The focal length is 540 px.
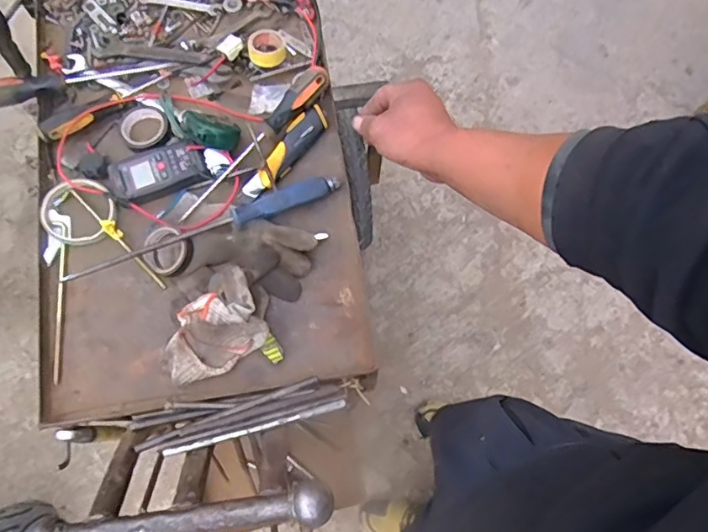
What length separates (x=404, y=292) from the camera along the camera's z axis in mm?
1390

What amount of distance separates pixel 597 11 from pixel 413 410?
132.4 cm

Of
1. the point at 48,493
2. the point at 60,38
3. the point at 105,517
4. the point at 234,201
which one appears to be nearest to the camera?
the point at 105,517

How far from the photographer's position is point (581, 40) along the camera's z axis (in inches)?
63.62

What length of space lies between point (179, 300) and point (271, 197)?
16.1 cm

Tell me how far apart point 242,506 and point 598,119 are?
1444 millimetres

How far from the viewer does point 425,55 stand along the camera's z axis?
64.24 inches

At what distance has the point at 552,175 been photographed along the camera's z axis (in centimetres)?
37.9

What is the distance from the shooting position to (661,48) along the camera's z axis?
1.60 metres

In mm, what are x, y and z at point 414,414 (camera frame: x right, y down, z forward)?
(148, 361, 1324)

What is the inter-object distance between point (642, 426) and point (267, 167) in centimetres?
113.6

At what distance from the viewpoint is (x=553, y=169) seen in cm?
37.8

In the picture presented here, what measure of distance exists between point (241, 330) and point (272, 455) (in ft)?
0.45

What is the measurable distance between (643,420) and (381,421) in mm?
626

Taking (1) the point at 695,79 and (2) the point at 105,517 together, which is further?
(1) the point at 695,79

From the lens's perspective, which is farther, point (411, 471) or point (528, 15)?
point (528, 15)

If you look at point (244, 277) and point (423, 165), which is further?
point (244, 277)

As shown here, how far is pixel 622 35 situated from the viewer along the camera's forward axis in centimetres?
161.5

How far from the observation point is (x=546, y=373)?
1347 millimetres

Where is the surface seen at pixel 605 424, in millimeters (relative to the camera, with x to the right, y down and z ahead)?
(607, 382, 1310)

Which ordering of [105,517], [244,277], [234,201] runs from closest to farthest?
[105,517]
[244,277]
[234,201]

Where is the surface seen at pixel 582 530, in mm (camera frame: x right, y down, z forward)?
(117, 136, 280)

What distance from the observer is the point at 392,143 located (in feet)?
1.70
